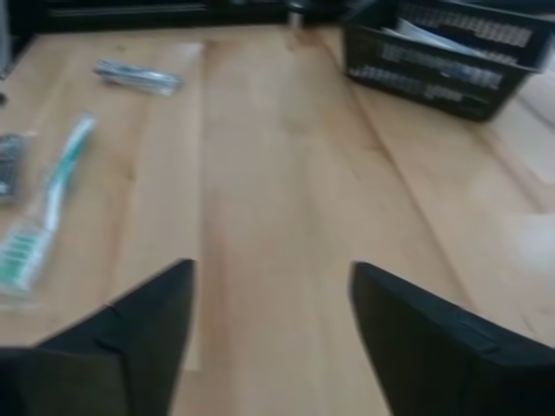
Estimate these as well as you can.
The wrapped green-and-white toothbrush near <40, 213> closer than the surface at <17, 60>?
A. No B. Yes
B. Yes
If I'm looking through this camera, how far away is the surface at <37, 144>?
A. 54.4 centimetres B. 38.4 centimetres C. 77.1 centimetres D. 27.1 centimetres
D. 27.1 centimetres
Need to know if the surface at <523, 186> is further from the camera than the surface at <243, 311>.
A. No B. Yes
B. Yes
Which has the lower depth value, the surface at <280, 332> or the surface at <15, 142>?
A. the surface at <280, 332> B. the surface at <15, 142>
A. the surface at <280, 332>
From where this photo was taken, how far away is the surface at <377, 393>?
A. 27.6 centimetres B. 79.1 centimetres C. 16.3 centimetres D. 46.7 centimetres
C. 16.3 centimetres
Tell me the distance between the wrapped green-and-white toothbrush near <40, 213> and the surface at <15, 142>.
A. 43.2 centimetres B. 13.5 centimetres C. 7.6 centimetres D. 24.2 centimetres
C. 7.6 centimetres
